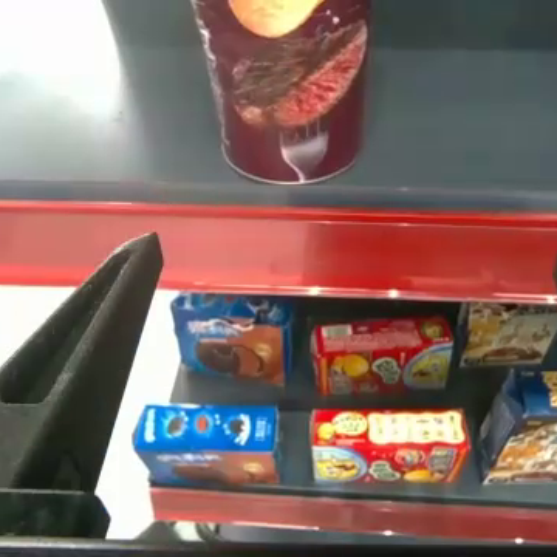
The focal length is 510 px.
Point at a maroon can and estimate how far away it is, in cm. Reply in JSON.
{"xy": [283, 45], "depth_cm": 17.2}
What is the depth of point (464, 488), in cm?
48.0
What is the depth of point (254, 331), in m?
0.52
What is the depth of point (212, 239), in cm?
21.5
